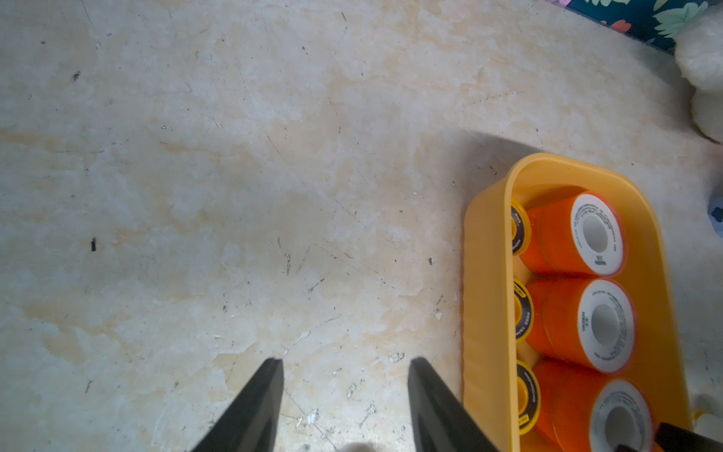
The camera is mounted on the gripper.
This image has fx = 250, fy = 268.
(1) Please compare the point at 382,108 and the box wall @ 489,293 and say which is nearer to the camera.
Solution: The box wall @ 489,293
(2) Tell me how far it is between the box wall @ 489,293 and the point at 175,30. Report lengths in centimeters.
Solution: 33.4 centimeters
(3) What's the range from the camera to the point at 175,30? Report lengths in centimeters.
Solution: 22.2 centimeters
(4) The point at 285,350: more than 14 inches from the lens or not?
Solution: No
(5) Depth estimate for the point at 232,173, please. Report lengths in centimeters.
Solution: 20.9 centimeters
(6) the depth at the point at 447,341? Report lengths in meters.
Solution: 0.224 meters
